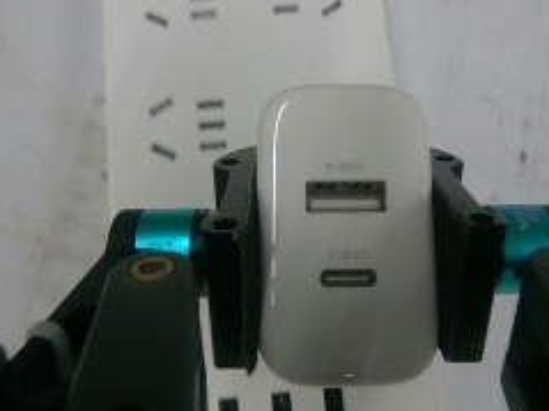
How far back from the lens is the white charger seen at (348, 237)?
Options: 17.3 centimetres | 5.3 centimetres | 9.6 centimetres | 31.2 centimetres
9.6 centimetres
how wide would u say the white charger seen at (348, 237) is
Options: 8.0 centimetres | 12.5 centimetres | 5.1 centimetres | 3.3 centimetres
3.3 centimetres
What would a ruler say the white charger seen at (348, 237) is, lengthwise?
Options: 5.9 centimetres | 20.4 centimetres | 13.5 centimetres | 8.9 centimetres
5.9 centimetres
